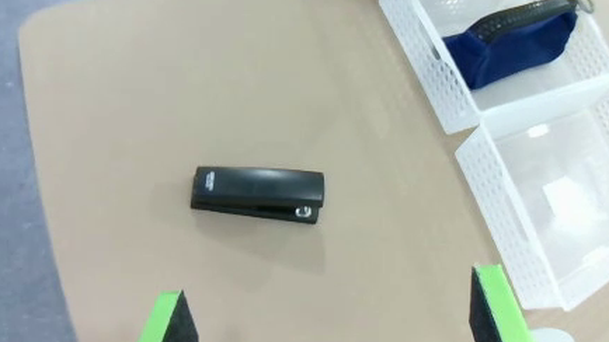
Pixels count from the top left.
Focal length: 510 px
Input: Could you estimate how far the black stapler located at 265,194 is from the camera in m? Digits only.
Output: 0.427
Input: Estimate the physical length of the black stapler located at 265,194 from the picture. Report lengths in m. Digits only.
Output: 0.110
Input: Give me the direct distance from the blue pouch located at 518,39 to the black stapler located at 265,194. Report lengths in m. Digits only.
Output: 0.370
